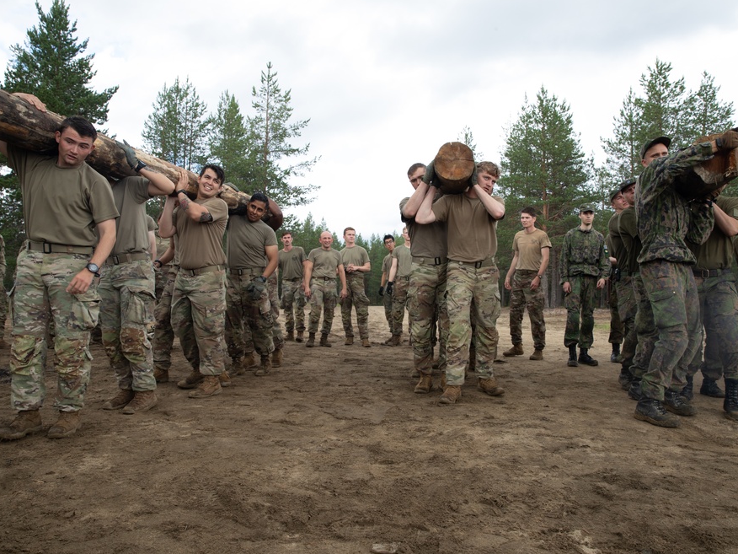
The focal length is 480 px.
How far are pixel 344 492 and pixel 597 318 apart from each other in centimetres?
1917

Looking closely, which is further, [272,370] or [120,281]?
[272,370]

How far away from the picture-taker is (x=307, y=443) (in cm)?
359

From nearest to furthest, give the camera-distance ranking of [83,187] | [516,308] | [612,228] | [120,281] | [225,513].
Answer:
[225,513]
[83,187]
[120,281]
[612,228]
[516,308]

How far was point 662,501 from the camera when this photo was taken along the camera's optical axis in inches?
101

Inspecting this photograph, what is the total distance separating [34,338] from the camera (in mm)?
3790

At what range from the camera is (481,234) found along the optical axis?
17.1ft

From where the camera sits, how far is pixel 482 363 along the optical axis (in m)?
5.27

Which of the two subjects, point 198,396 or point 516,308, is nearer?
point 198,396

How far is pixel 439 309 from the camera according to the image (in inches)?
221

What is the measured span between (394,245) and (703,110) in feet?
71.3

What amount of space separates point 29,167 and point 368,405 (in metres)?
3.61

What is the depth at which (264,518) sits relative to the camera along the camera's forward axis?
2468 millimetres

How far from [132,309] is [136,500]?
237 centimetres

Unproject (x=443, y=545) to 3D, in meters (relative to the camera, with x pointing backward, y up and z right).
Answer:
(-2.20, -1.23, 0.34)

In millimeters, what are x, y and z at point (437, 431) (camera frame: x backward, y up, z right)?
(-3875, -1247, 559)

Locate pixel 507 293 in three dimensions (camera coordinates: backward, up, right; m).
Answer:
(-53.42, -1.79, 15.56)

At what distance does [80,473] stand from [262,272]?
3.97m

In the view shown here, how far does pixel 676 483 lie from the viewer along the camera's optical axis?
280cm

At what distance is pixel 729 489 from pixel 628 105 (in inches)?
1132

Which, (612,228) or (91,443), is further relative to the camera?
(612,228)

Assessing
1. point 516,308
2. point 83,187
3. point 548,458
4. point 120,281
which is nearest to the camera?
point 548,458

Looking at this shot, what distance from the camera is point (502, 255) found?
34.0 meters
